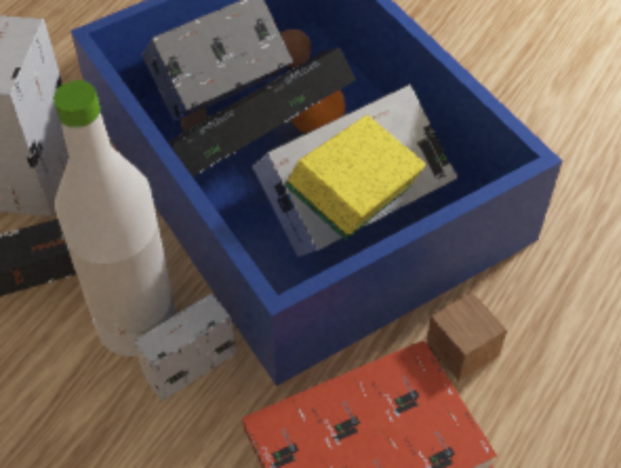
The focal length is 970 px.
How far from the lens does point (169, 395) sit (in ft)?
2.819

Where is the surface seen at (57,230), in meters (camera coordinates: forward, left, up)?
(0.923, 0.244, 0.003)

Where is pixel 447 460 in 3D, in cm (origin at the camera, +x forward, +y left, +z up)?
(80.3, -11.1, -18.4)

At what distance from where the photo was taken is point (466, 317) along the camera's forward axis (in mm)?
856

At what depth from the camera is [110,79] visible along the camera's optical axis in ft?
3.049

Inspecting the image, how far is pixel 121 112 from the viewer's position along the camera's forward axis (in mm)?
931

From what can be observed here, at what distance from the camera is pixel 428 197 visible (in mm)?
991

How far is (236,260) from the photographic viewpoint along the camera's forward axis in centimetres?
80.3

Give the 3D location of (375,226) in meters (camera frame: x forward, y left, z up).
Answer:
(0.969, -0.065, 0.008)

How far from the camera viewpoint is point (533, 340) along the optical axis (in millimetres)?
896

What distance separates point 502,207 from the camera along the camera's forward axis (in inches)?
34.04

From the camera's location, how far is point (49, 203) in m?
0.965

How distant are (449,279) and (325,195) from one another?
0.557 feet
